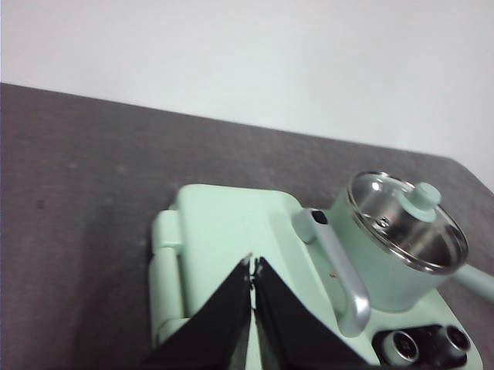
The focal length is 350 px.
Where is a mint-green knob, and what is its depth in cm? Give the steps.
Pixel: (419, 202)
Edge pixels: (409, 214), (436, 188)
Span in pixels = sqrt((436 - 409)^2 + (214 - 188)^2) = 37 px
Real span: about 4.4 cm
Distance = focal length * real span / span in pixels = 350 * 4.4 / 37 = 41.6 cm
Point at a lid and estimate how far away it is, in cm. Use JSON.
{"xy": [400, 213], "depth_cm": 40.7}
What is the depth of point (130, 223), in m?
0.454
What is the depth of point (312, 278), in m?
0.372
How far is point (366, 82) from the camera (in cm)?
78.9
